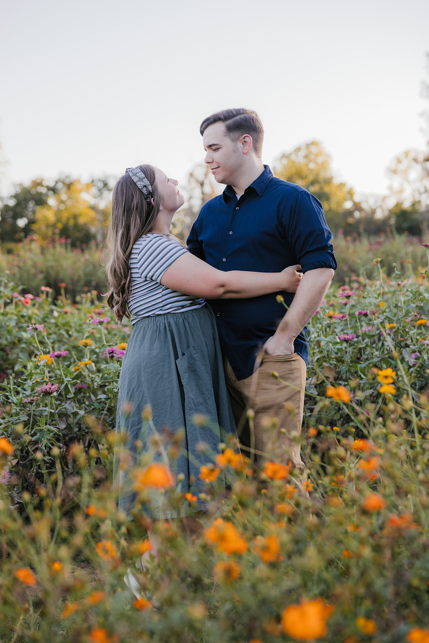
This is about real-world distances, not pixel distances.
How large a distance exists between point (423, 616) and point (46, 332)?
3.19 m

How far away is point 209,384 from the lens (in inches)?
79.2

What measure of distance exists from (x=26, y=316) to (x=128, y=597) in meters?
3.24

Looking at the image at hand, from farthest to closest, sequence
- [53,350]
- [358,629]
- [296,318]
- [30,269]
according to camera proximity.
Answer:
[30,269] → [53,350] → [296,318] → [358,629]

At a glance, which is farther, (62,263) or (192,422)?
(62,263)

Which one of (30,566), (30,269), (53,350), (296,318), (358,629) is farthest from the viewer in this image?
(30,269)

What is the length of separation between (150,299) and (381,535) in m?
1.33

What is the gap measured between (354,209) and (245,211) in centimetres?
2934

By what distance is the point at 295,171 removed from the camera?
101ft

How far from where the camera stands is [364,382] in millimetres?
2635

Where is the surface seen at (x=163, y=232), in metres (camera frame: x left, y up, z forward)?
(0.24, 0.41, 2.21)

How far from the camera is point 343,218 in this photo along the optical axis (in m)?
27.2

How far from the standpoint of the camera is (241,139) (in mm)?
2264

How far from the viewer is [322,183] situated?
1224 inches

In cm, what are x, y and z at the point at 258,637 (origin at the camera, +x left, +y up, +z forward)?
(-8, -58, 88)

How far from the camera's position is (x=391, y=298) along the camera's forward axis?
11.2 ft

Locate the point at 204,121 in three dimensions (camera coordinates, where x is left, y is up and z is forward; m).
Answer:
(0.05, 0.98, 2.35)

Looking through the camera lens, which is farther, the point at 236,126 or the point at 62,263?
the point at 62,263

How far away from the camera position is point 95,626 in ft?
3.37

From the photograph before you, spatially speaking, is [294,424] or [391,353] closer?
[294,424]

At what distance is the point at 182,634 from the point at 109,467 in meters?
1.56

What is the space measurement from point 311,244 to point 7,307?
3.32 m

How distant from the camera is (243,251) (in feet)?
7.22
